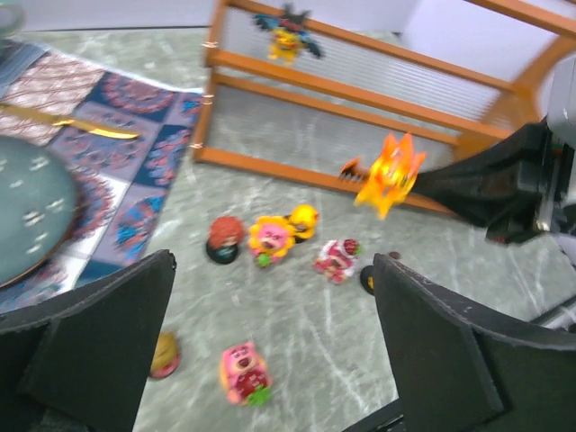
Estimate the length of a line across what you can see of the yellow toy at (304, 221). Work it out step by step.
Actual span: about 3.6 cm
Endpoints: (292, 226), (317, 217)
Apparent span = sqrt((317 - 292)^2 + (226 - 217)^2) = 27 px
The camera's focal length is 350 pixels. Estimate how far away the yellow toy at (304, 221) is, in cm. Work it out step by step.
Distance = focal length * actual span / apparent span = 350 * 3.6 / 27 = 46.7 cm
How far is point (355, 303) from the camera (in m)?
0.48
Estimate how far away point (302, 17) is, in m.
0.40
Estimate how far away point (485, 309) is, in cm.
8.8
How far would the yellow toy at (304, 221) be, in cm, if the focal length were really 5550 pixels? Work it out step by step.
Distance = focal length * actual span / apparent span = 5550 * 3.6 / 27 = 740.0 cm
